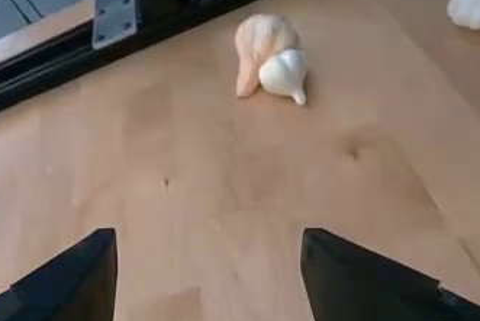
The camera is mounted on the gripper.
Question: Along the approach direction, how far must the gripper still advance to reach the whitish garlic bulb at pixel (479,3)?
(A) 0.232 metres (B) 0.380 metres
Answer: (A) 0.232 metres

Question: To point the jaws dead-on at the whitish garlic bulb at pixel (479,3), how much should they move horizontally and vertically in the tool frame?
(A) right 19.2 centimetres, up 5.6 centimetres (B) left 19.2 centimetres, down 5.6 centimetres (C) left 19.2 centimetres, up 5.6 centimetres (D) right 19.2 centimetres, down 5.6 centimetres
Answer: (A) right 19.2 centimetres, up 5.6 centimetres

